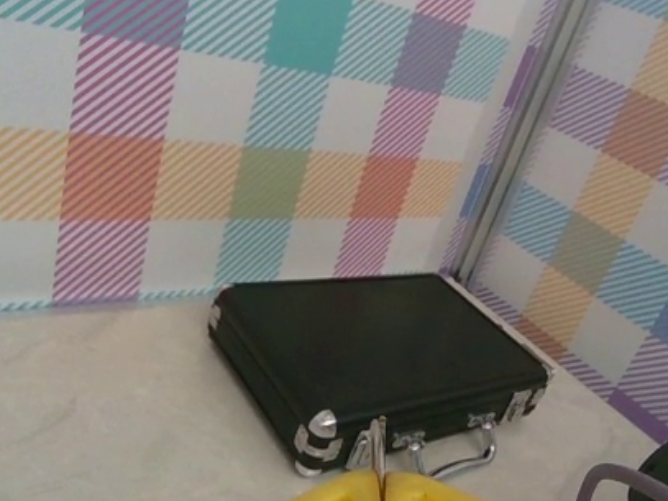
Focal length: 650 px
What's the range from the camera to the surface at 61,148 (inches)?
approximately 23.3 in
How far away from the viewer does the surface at 658,155 sit (inches)?
approximately 31.0 in
What's the spatial distance between the surface at 20,181 and the surface at 406,199 (inches)?
approximately 18.9 in
